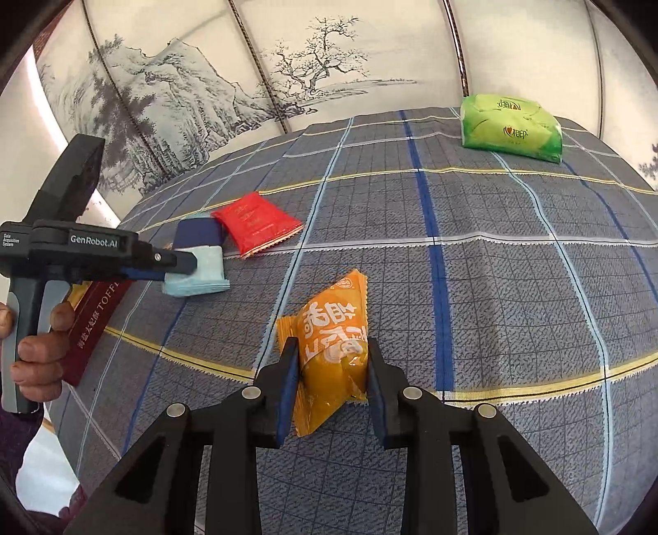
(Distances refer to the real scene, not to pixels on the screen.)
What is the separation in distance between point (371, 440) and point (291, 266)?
0.134m

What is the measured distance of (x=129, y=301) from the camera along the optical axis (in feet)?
0.809

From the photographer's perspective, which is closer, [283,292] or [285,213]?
[283,292]

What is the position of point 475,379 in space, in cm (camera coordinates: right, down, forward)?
(7.0, 4.9, 10.1)

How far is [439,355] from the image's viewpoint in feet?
0.381

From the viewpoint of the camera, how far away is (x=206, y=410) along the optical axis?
0.232 feet

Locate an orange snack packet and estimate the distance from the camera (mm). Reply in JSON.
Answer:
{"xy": [333, 317], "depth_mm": 105}

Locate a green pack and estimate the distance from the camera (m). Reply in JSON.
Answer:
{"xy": [510, 127], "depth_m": 0.193}

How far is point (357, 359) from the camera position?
0.095 meters

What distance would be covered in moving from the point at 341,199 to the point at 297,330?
0.520ft

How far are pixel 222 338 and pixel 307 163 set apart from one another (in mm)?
260

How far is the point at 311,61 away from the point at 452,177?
0.520 metres

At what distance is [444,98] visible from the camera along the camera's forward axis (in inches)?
17.69

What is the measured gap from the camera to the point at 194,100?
0.532 metres

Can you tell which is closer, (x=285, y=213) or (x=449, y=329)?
(x=449, y=329)

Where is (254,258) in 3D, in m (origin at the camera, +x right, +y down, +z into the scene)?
(-0.066, -0.018, 0.214)

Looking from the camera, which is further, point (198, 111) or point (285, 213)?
point (198, 111)

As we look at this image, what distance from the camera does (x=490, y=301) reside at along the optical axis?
0.408ft

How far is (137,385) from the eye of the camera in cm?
15.6
